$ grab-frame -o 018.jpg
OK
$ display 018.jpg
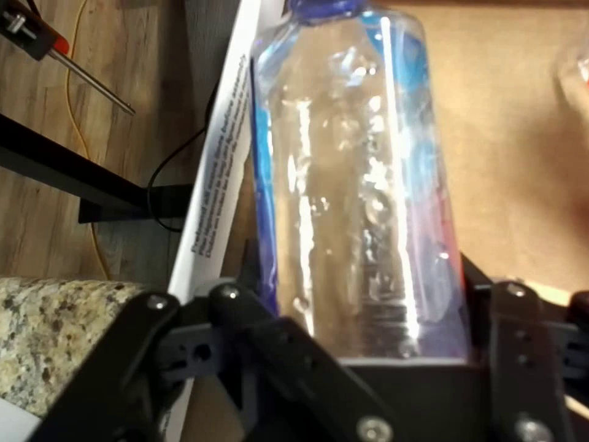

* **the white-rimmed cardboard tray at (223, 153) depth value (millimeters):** 185
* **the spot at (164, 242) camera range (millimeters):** 1096
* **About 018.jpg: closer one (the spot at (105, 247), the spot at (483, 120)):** spot at (483, 120)
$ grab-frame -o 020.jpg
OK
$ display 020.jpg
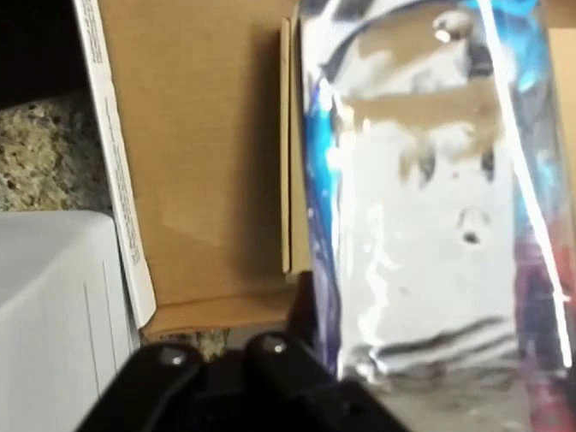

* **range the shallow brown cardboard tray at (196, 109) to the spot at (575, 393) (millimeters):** 332
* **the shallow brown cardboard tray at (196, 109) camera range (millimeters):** 419
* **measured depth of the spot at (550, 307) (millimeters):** 134
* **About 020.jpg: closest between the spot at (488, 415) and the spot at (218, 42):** spot at (488, 415)
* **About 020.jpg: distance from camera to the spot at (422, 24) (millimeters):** 148
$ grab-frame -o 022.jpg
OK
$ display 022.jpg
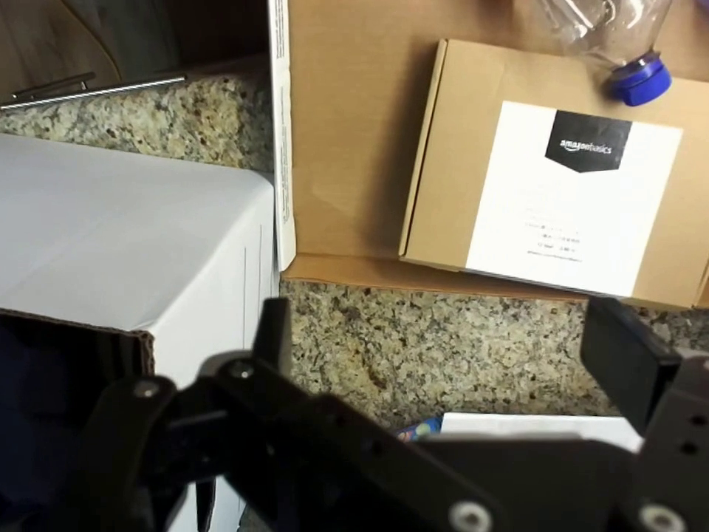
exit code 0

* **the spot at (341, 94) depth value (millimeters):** 417
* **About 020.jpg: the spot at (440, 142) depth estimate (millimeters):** 144
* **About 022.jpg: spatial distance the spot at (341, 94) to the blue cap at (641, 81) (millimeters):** 206
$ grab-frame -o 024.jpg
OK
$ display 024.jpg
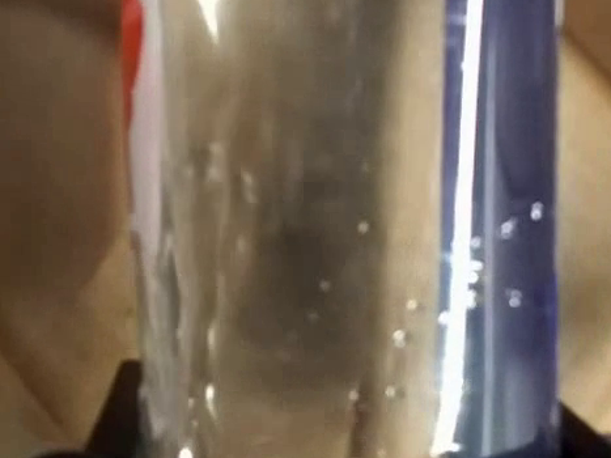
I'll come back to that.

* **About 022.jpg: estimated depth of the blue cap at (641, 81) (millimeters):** 362
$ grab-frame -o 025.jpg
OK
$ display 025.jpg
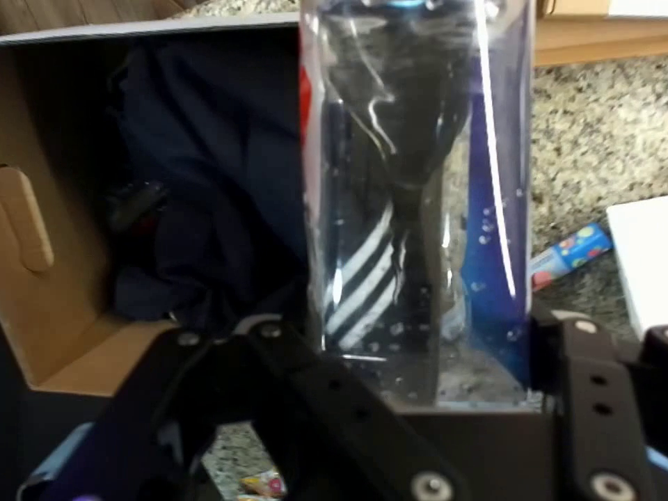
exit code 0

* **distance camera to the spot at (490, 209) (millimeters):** 144
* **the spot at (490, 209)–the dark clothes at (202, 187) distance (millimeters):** 349
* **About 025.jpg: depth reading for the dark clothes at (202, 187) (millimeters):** 450
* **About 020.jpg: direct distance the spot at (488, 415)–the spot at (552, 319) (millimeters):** 25
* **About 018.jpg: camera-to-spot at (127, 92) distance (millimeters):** 1200
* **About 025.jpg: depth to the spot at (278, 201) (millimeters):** 397
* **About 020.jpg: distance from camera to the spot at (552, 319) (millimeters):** 133
